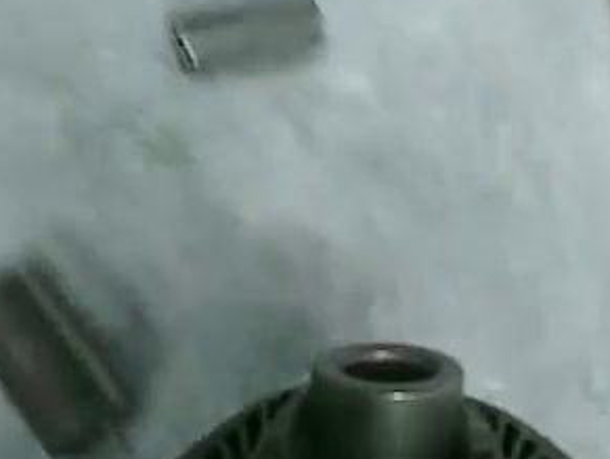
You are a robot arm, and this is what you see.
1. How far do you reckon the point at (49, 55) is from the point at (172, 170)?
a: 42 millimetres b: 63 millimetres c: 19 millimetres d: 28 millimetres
a: 42 millimetres
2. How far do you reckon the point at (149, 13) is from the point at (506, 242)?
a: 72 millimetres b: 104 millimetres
b: 104 millimetres
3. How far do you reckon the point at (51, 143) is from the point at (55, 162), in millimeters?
5 millimetres
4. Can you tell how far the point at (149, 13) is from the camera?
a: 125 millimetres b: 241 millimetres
b: 241 millimetres
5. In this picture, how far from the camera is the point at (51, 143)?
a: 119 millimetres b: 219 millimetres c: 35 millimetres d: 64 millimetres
b: 219 millimetres
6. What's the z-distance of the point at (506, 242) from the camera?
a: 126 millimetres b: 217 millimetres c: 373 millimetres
b: 217 millimetres
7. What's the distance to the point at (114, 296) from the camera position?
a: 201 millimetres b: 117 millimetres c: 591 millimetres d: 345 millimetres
a: 201 millimetres
